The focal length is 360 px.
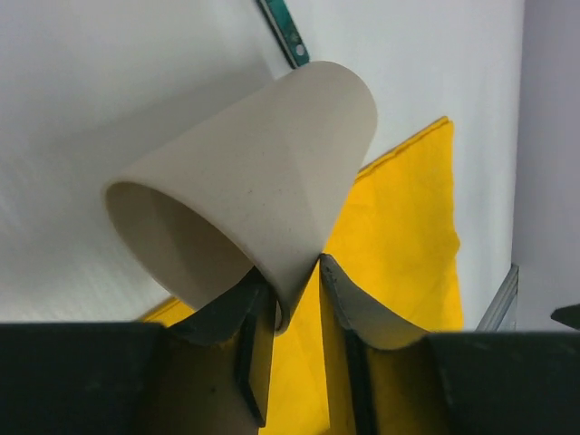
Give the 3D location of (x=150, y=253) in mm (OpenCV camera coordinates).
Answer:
(-62, 15, 151)

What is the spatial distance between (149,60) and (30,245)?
0.093 metres

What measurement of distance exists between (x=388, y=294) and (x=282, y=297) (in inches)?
10.34

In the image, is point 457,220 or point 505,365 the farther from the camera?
point 457,220

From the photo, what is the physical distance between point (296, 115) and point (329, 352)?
0.089 metres

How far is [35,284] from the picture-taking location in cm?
14.1

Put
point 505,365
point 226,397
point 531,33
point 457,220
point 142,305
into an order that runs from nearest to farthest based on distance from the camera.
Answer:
point 505,365 → point 226,397 → point 142,305 → point 457,220 → point 531,33

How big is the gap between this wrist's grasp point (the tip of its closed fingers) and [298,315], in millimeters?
121

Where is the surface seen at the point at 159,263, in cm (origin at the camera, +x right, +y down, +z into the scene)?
(-5.9, 2.0, 15.4)

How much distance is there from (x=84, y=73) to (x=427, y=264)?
1.243ft

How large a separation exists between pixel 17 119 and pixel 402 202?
0.986ft

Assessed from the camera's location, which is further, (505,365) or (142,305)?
(142,305)

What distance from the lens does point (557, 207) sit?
677 mm

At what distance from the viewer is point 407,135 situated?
0.338 meters

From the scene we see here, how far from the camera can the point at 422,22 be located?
0.325 metres

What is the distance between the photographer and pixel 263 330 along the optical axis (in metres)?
0.105

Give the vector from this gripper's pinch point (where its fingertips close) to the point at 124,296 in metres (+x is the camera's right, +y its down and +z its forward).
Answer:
(-0.082, 0.018, 0.018)

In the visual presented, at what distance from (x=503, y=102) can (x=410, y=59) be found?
11.87 inches

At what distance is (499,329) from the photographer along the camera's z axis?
754mm

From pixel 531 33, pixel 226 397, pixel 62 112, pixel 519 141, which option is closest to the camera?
pixel 226 397

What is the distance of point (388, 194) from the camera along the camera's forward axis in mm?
324

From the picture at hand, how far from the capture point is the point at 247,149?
119mm

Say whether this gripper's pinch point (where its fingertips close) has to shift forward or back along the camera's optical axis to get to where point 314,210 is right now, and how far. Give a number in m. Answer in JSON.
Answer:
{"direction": "back", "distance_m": 0.019}

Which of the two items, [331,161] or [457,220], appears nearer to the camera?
[331,161]

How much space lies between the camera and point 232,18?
0.606 ft

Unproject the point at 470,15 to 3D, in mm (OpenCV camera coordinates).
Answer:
(201, -231, 400)

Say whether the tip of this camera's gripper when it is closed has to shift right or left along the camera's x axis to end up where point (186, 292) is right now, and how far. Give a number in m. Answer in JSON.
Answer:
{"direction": "left", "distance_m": 0.050}
